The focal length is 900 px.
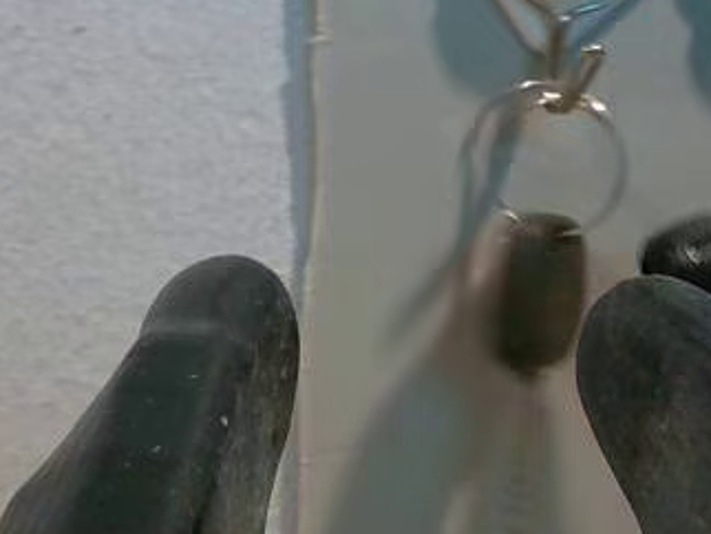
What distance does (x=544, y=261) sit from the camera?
0.20 m

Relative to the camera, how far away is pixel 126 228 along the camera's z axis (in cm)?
18.4

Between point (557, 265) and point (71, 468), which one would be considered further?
point (557, 265)

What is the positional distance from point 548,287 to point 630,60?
0.175 feet

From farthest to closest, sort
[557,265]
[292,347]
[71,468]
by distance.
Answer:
[557,265] → [292,347] → [71,468]

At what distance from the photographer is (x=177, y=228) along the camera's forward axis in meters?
0.19

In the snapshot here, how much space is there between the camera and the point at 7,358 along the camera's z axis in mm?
186

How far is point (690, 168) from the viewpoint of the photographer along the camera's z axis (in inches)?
7.94

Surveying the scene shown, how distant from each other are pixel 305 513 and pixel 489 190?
82mm

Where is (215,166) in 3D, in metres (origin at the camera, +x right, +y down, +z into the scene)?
(-0.029, -0.021, 0.185)

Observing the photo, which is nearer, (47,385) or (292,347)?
(292,347)

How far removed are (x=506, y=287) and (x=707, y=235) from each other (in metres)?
0.05

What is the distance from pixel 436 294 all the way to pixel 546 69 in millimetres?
54

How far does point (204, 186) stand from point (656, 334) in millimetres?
116

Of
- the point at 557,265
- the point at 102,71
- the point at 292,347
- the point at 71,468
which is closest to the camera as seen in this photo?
the point at 71,468

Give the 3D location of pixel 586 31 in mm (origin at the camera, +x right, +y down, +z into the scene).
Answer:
(50, -51, 190)

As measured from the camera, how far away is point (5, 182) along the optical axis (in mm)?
178

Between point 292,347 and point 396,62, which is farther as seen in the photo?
point 396,62

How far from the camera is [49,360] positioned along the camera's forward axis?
0.614 feet

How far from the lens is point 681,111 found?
0.651 ft

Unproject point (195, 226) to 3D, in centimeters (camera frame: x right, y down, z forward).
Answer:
(-3.3, -0.9, 18.7)

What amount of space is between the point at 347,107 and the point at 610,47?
59mm

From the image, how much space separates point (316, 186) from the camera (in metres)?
0.19
